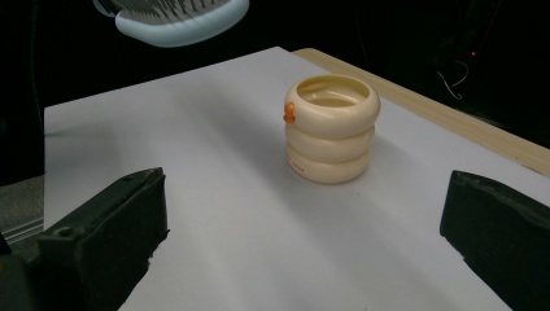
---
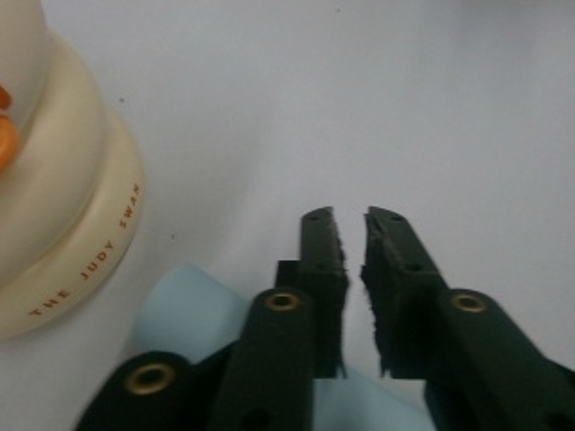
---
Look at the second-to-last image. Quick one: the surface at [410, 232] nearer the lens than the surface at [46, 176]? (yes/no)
yes
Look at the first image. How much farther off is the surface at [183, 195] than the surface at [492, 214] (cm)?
25.8 centimeters
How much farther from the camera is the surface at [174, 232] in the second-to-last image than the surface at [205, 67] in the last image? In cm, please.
8.6 centimeters
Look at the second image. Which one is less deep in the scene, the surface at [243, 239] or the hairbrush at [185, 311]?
the hairbrush at [185, 311]
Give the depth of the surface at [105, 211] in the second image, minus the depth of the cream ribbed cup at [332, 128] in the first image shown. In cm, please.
-14.1 centimeters
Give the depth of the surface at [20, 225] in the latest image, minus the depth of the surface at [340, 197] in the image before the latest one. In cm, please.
-20.9 centimeters
